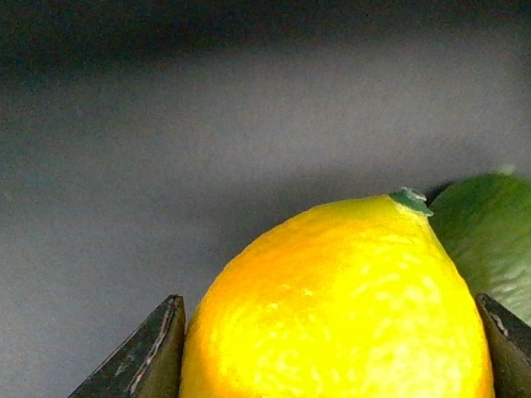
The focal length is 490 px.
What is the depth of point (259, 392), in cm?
7.6
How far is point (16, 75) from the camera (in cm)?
18.4
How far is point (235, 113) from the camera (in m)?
0.18
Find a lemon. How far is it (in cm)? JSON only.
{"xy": [337, 367], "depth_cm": 7.4}
